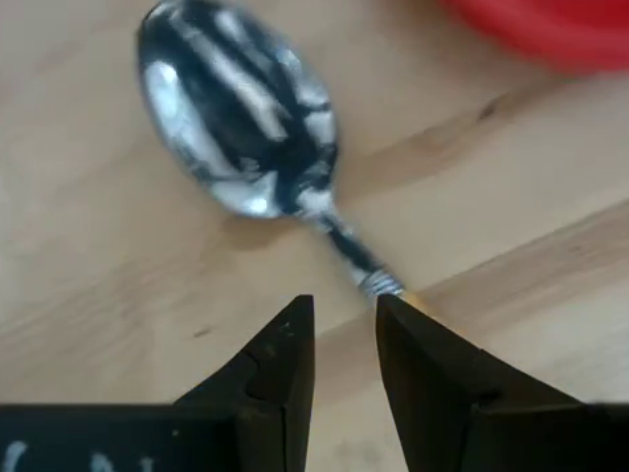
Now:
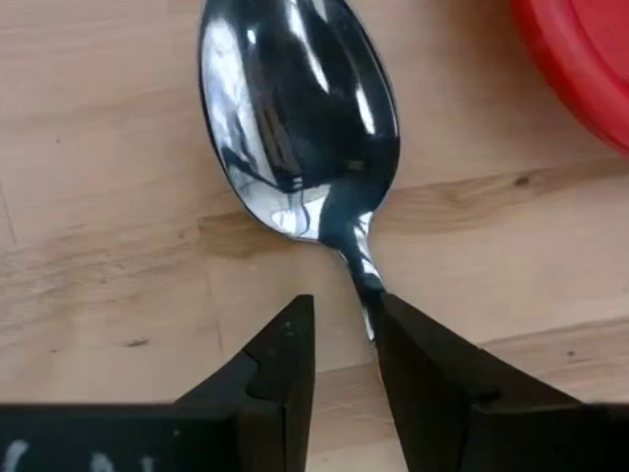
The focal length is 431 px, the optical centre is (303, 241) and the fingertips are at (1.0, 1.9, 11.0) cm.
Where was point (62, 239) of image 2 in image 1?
[126, 265]
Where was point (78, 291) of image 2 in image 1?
[147, 303]
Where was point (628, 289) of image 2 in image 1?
[617, 178]
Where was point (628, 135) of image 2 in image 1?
[555, 49]
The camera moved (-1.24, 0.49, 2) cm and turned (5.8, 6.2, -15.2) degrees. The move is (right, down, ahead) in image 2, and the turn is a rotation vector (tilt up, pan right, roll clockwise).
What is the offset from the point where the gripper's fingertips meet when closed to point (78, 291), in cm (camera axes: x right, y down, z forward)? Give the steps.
Match in image 1: (147, 303)
Lens distortion: small
Without the rotation = (147, 303) rotated by (-5.8, -6.2, 15.2) degrees = (72, 299)
Disparity in y = 299 - 291 = 8 px, too small to triangulate
Estimated depth ~ 11.3 cm
Right of the camera = (x - centre x) * depth / focal length = (78 - 303) * 11.3 / 431 = -5.9 cm
Down from the camera = (y - centre y) * depth / focal length = (291 - 241) * 11.3 / 431 = 1.3 cm
Offset = (right, down, depth) - fingertips = (-5.9, 1.3, 11.3) - (1.0, 1.9, 11.0) = (-6.9, -0.6, 0.3) cm
Between the fingers? no
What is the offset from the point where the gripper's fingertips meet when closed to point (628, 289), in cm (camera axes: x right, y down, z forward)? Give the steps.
Match in image 1: (617, 178)
Lens distortion: small
Without the rotation = (617, 178) rotated by (-5.8, -6.2, 15.2) degrees = (550, 297)
Disparity in x = 550 - 628 = -78 px
Pixels from centre = 550 - 303 = 247 px
Depth = (focal length * move right - pixels from centre * move ahead) / disparity = (431 * (-1.24) - 247 * 2) / (-78) = (-534.44 - 494) / (-78) = -1028.44 / (-78) = 13.2 cm
Right of the camera = (x - centre x) * depth / focal length = (628 - 303) * 13.2 / 431 = 10.0 cm
Down from the camera = (y - centre y) * depth / focal length = (289 - 241) * 13.2 / 431 = 1.5 cm
Offset = (right, down, depth) - fingertips = (10.0, 1.5, 13.2) - (1.0, 1.9, 11.0) = (9.0, -0.4, 2.2) cm
Between the fingers? no
